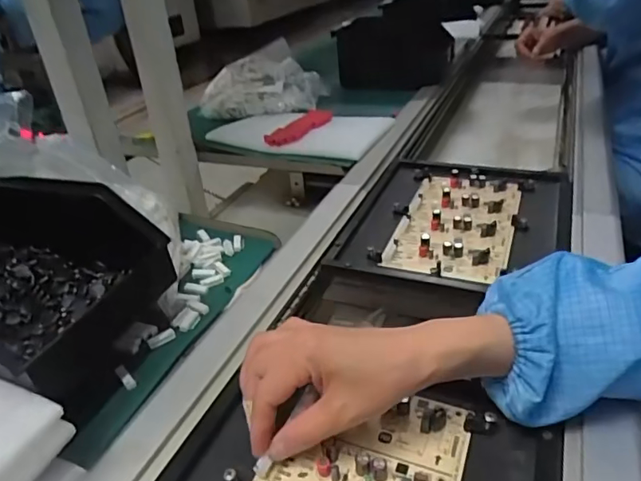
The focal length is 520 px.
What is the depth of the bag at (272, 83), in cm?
102.6
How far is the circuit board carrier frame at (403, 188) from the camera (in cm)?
61.0
